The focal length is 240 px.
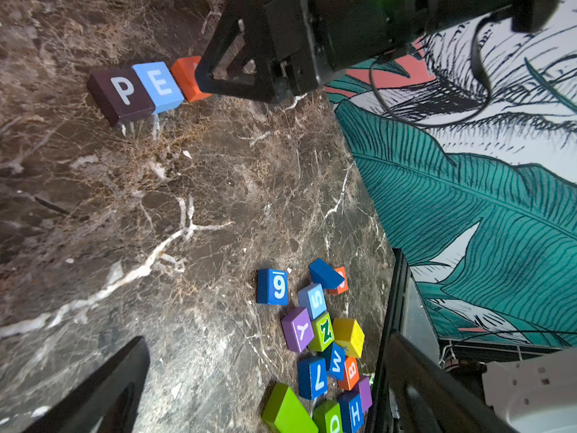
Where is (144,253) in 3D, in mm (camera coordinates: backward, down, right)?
(-157, 24, -99)

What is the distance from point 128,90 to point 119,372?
0.162 metres

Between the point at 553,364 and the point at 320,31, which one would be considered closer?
the point at 320,31

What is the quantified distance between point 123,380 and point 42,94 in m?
0.157

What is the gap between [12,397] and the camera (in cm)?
10.1

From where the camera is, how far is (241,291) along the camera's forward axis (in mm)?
215

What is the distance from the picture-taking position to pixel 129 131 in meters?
0.164

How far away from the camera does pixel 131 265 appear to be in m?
0.149

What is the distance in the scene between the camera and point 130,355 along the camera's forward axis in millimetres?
78

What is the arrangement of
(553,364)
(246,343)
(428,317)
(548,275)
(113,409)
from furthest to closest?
1. (428,317)
2. (548,275)
3. (553,364)
4. (246,343)
5. (113,409)

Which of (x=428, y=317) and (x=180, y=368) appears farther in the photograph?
(x=428, y=317)

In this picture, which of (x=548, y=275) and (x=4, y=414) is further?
(x=548, y=275)

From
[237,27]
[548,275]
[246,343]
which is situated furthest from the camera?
[548,275]

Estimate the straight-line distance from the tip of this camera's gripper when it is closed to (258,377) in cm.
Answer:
14.3

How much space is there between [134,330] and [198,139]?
0.486 ft

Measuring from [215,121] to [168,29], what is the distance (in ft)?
0.276

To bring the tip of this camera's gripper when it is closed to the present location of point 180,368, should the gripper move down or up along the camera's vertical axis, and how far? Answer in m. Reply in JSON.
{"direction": "down", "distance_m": 0.049}

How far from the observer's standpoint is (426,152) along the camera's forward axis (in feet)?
1.619

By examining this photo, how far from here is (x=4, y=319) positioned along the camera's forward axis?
10.2 cm

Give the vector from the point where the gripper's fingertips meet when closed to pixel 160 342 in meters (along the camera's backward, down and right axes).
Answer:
(-0.058, 0.030, -0.076)

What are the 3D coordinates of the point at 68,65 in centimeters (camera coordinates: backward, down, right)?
(-14.1, -9.1, -14.2)

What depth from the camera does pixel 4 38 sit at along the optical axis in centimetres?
11.8

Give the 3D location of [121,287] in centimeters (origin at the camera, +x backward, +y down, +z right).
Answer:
(-14.3, 4.1, -10.4)

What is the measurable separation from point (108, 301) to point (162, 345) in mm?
45

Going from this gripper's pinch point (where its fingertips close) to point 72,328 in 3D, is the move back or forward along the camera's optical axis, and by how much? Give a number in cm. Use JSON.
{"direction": "forward", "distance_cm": 2.5}

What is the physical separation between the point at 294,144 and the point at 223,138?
0.417 ft

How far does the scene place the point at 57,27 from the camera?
139 mm
